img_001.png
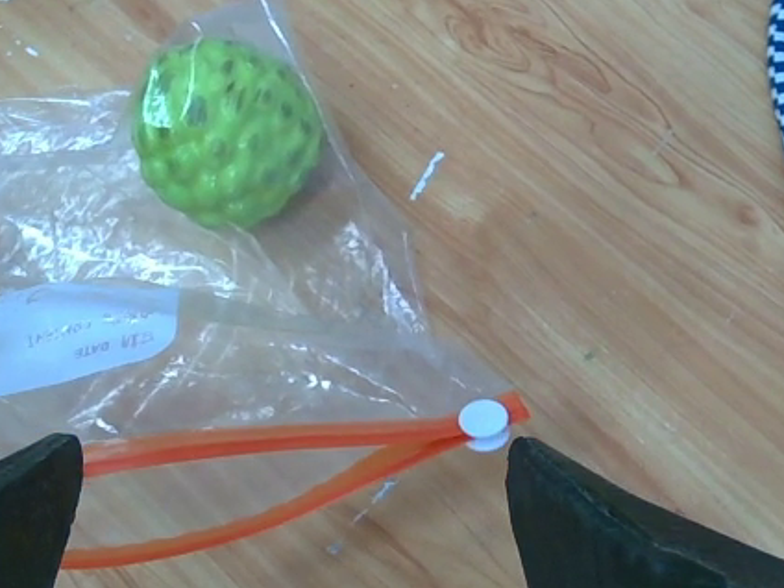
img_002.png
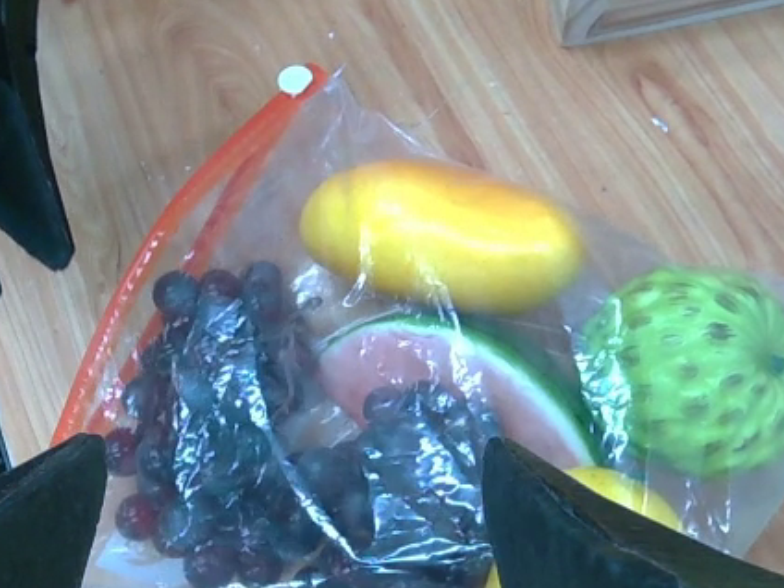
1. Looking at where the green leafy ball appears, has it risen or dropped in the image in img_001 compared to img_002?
Risen
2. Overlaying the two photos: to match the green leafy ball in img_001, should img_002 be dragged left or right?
Left
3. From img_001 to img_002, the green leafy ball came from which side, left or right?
Left
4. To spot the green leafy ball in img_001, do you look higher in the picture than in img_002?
Yes
